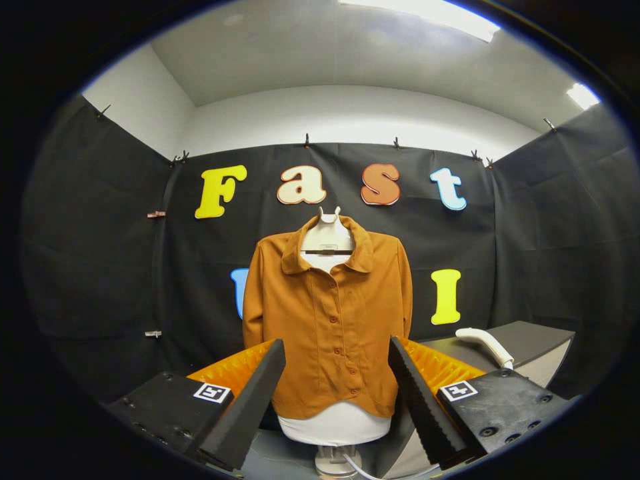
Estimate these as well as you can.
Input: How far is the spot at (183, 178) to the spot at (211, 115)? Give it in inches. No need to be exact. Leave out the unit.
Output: 28
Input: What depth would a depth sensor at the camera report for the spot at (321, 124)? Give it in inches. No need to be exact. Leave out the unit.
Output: 46
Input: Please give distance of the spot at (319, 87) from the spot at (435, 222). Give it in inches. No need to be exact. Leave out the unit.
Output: 55
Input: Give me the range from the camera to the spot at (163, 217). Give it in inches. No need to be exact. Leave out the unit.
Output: 38
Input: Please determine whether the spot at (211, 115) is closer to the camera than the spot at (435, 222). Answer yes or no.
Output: No
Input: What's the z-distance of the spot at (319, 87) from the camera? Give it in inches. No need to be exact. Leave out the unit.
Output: 50
